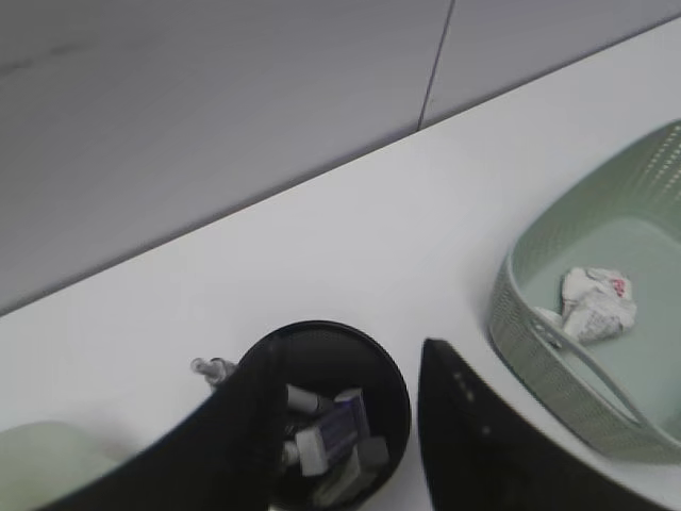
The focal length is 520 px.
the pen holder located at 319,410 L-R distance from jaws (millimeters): left by 13
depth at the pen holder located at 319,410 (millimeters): 236
